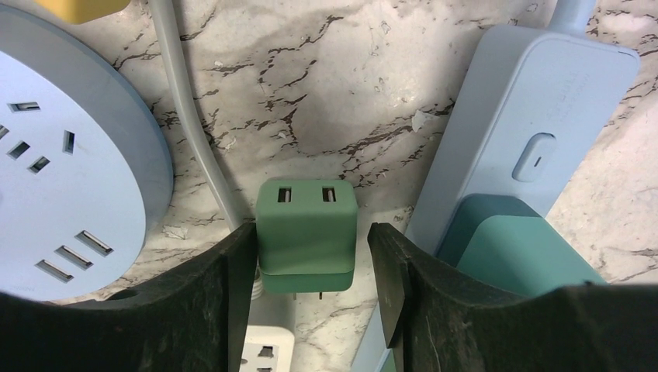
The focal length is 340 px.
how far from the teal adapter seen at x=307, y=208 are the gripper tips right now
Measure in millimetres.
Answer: 21 mm in a straight line.
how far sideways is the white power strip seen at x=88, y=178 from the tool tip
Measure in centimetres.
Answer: About 7.3 cm to the left, I think.
